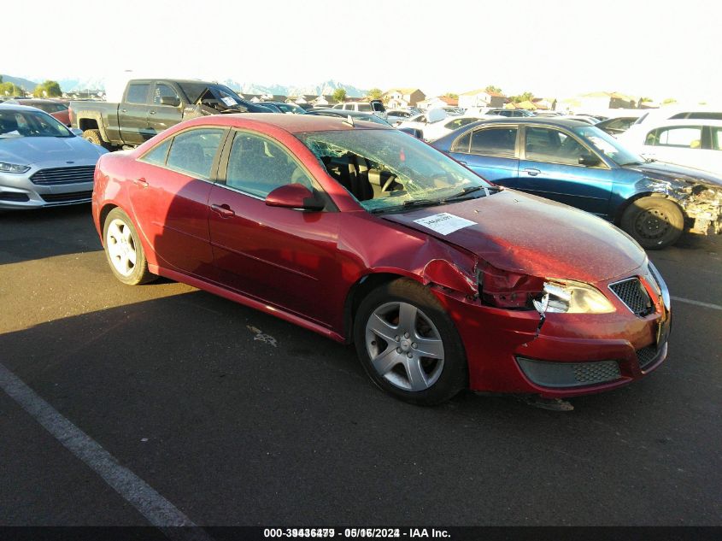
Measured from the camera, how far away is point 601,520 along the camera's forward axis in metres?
2.32

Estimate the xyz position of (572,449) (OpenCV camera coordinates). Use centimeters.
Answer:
(110, 93, 280)

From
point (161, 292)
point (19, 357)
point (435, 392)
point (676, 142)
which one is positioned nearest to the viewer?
point (435, 392)

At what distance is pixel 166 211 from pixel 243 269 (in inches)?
37.5

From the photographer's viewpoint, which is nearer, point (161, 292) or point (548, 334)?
point (548, 334)

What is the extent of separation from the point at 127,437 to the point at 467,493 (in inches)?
68.8

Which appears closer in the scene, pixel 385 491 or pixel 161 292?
pixel 385 491

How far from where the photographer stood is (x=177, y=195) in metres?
4.17

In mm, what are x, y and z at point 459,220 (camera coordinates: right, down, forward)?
(604, -310, 3318)

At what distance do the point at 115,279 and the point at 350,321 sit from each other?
9.53 ft

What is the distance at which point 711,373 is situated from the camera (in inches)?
140

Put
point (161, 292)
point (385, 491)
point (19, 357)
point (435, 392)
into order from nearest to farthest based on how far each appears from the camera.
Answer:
point (385, 491) → point (435, 392) → point (19, 357) → point (161, 292)

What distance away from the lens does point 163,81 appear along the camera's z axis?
1170cm

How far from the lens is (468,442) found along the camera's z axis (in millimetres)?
2832

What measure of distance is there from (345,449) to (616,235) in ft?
7.45

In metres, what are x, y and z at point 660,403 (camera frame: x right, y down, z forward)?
(1.78, 0.79, 3.20)

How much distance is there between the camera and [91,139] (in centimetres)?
1309

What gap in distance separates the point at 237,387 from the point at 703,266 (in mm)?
5493

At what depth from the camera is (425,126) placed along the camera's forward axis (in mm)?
16984

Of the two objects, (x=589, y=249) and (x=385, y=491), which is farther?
(x=589, y=249)

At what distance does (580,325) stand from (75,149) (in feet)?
25.8

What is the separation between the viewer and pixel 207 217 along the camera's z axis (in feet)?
13.0

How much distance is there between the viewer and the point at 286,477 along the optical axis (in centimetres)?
254
